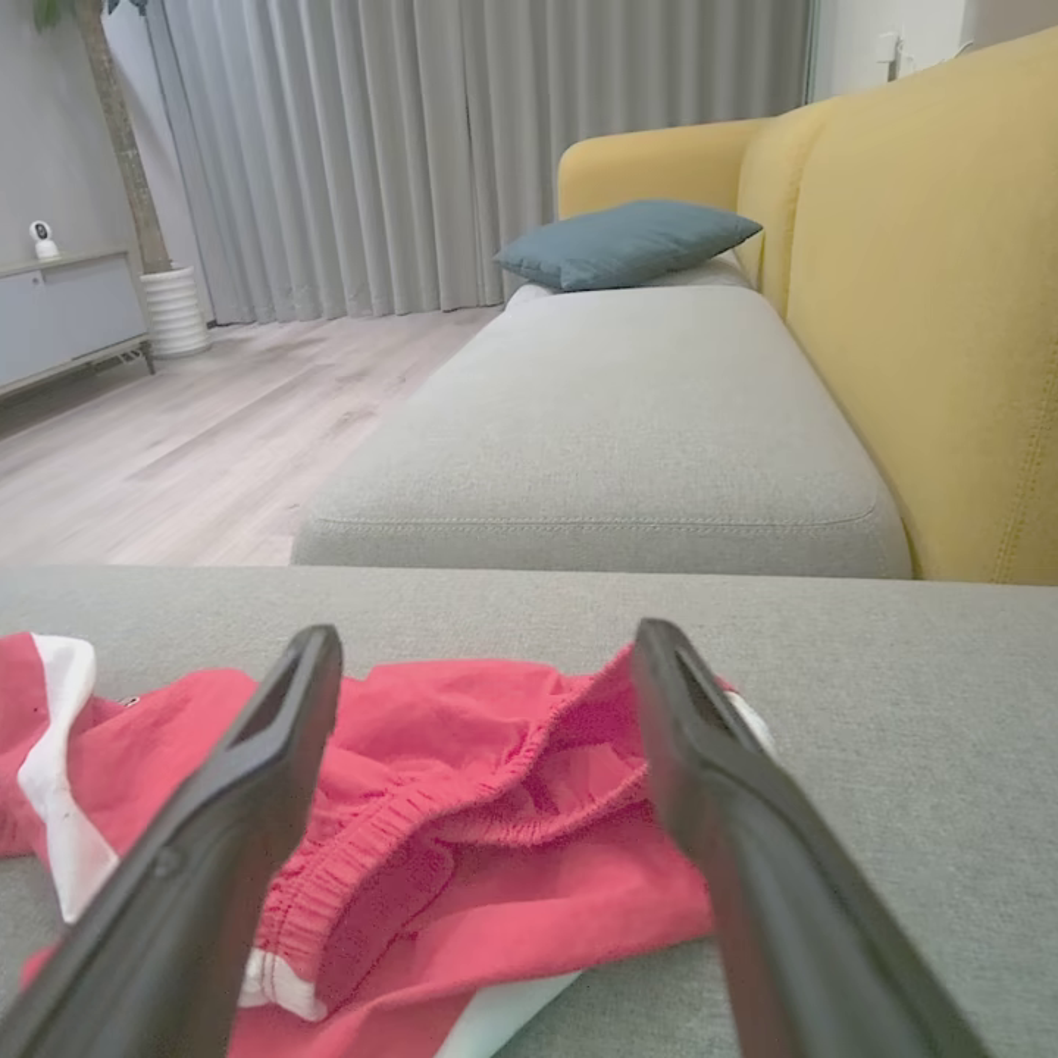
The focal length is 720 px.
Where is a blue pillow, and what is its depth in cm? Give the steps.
Location: (616, 247)
Endpoints: (517, 273), (740, 216)
Size in pixels = sqrt((740 - 517)**2 + (273 - 216)**2) = 230 px
Physical size ~ 51.4 cm
Depth = focal length * physical size / size in pixels = 720 * 51.4 / 230 = 160.9 cm
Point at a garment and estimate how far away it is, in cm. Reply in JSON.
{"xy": [485, 872], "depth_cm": 24.0}
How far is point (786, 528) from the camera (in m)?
0.580
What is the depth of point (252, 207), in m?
3.728
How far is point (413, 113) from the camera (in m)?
3.345
